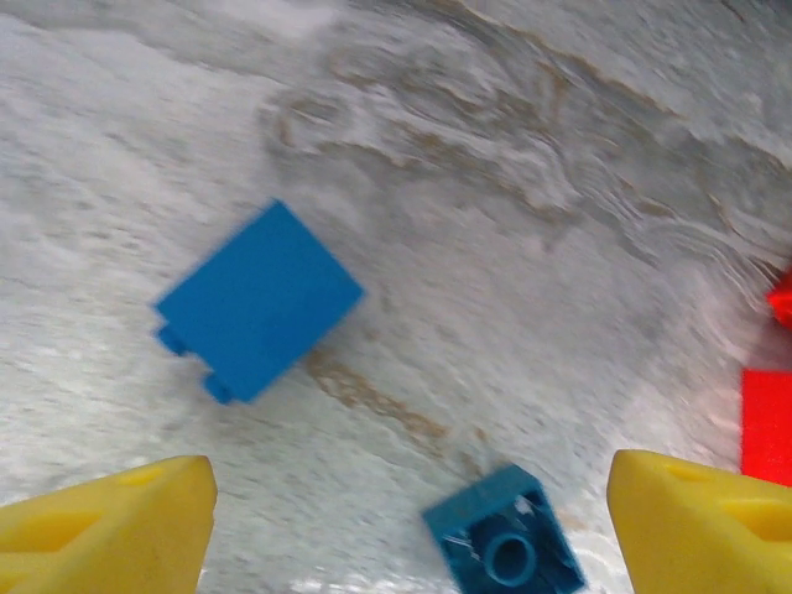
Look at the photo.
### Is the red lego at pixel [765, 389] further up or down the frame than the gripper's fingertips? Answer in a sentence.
In the frame, the red lego at pixel [765, 389] appears further up.

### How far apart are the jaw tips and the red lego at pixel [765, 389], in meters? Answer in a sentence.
The red lego at pixel [765, 389] is located 0.133 m from the end effector's fingertips.

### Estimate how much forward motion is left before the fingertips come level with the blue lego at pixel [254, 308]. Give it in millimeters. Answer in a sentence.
The axial distance from the jaws to the blue lego at pixel [254, 308] is 31 mm.

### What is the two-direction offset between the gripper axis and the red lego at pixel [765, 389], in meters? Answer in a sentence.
The alignment correction needed for the red lego at pixel [765, 389] in gripper coordinates is 0.116 m right and 0.023 m down.

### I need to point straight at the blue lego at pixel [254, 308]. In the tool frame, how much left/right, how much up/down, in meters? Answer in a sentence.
To line the gripper up with the blue lego at pixel [254, 308] in its own frame, it should move 0.036 m left and 0.021 m up.

